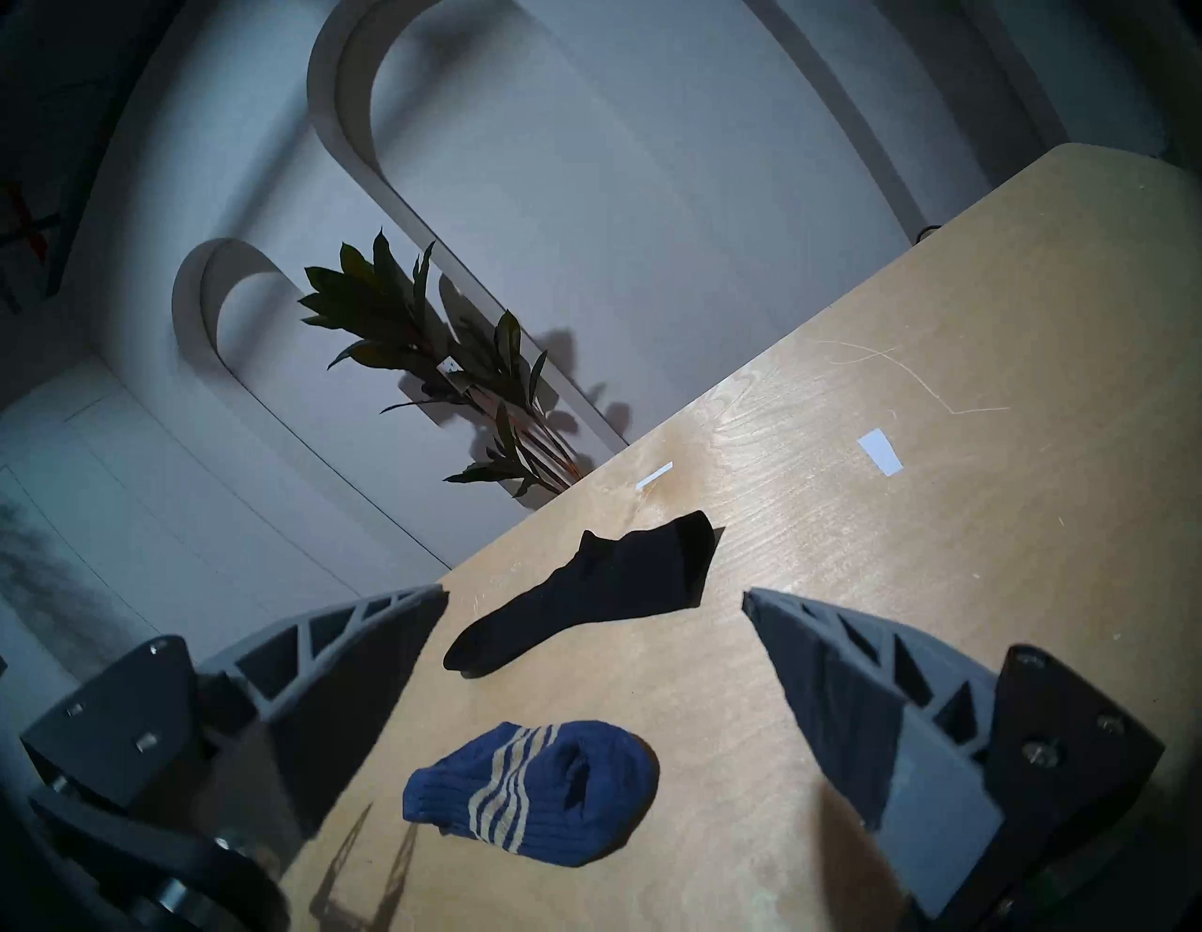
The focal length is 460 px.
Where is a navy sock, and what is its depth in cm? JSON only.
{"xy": [530, 791], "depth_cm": 23.8}
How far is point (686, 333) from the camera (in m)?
1.795
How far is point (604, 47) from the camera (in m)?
1.194
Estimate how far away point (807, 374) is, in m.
0.373
